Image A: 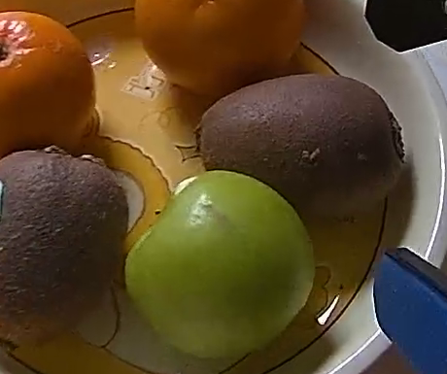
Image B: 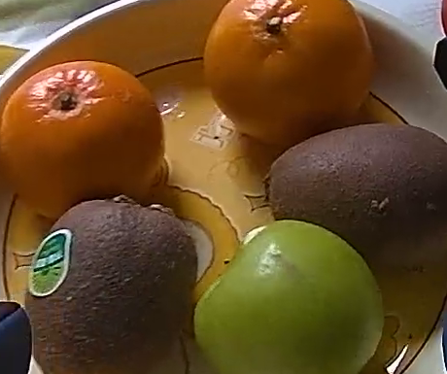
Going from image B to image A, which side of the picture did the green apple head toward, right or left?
left
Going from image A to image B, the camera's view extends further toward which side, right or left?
left
